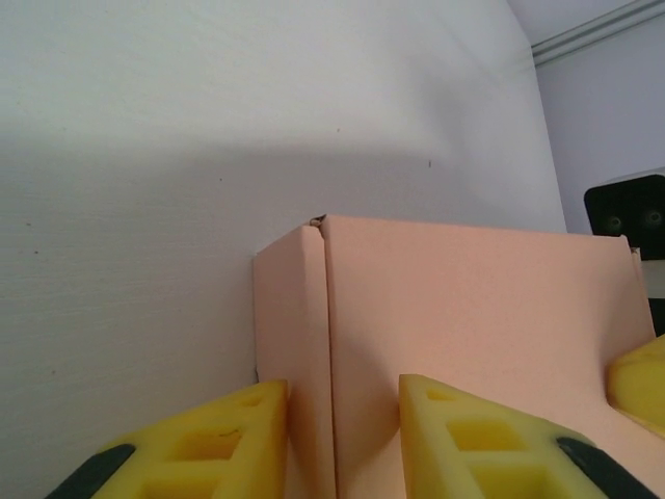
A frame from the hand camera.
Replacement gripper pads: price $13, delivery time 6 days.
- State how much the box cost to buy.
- I can't tell what the box cost from the photo.
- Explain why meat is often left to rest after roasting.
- Resting lets the juices settle back through the meat so that fewer run out when it is sliced.
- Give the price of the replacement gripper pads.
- The replacement gripper pads cost $13.
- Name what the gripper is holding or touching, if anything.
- A peach-coloured box
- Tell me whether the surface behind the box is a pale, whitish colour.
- Yes, it is.
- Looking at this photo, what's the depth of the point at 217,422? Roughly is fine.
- 7 centimeters
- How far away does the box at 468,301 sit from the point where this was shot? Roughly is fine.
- 12 centimeters
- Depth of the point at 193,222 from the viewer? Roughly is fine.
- 11 centimeters
